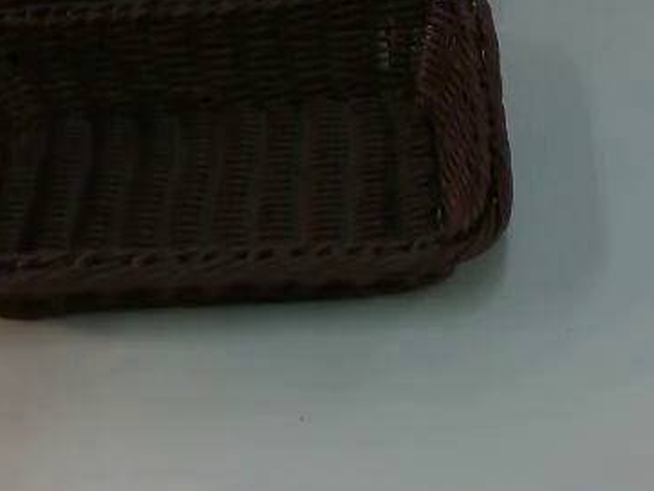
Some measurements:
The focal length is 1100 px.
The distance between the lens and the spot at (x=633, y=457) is 0.432 m.
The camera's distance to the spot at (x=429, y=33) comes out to 0.570 m.
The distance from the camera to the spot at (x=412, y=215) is 0.527 m.
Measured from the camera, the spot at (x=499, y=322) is 0.490 m away.
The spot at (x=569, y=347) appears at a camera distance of 0.474 m.
